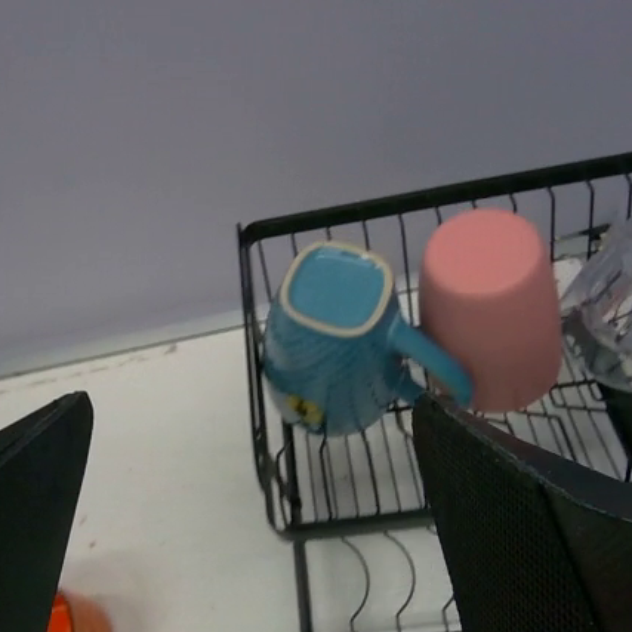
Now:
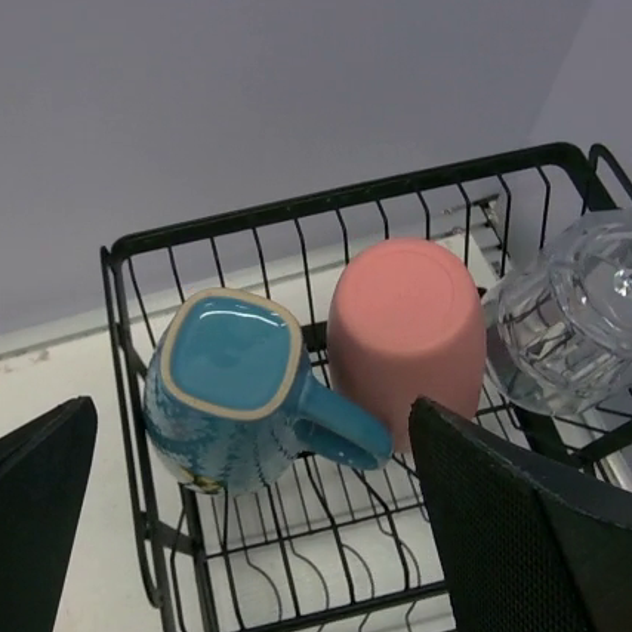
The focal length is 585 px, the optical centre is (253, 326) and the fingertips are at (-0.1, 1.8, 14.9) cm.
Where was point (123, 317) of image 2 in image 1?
[251, 289]
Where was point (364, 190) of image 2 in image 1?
[460, 189]
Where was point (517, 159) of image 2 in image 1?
[606, 164]
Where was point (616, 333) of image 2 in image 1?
out of view
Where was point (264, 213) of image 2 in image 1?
[372, 207]
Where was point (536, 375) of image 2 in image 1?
[615, 349]
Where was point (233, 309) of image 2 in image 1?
[340, 256]
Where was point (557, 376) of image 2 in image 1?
out of view
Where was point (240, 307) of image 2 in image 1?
[345, 255]
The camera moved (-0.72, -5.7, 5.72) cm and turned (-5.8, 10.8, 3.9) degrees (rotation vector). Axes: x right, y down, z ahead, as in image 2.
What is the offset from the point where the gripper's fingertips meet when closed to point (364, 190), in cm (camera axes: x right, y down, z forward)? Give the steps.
Match in image 1: (460, 189)
Lens distortion: small
With the camera's turn undone = (460, 189) rotated by (5.8, -10.8, -3.9) degrees = (335, 123)
Parallax in y = 123 − 190 = -67 px
Pixels from centre = 123 − 326 = -203 px
Depth = (focal length × move down − pixels from centre × move ahead) / parallax = (585 × (-5.7) − (-203) × 5.72) / (-67) = (-3334.5 − (-1161.16)) / (-67) = -2173.34 / (-67) = 32.4 cm
Right of the camera = (x − centre x) × depth / focal length = (364 − 253) × 32.4 / 585 = 6.1 cm
Down from the camera = (y − centre y) × depth / focal length = (190 − 326) × 32.4 / 585 = -7.5 cm
From the fingertips = (right, down, depth) − fingertips = (6.1, -7.5, 32.4) − (-0.1, 1.8, 14.9) = (6.2, -9.3, 17.5) cm
Is that point where the fingertips would close? no
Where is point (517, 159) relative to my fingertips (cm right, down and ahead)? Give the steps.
Match in image 1: (606, 164)
Lens distortion: small
With the camera's turn undone = (606, 164) rotated by (5.8, -10.8, -3.9) degrees = (466, 96)
Parallax in y = 96 − 159 = -63 px
Pixels from centre = 96 − 326 = -230 px
Depth = (focal length × move down − pixels from centre × move ahead) / parallax = (585 × (-5.7) − (-230) × 5.72) / (-63) = (-3334.5 − (-1315.6)) / (-63) = -2018.9 / (-63) = 32.0 cm
Right of the camera ≈ 14.6 cm
Down from the camera ≈ -9.2 cm
From the fingertips = (right, down, depth) − fingertips = (14.6, -9.2, 32.0) − (-0.1, 1.8, 14.9) = (14.7, -11.0, 17.1) cm
Is that point where the fingertips would close? no
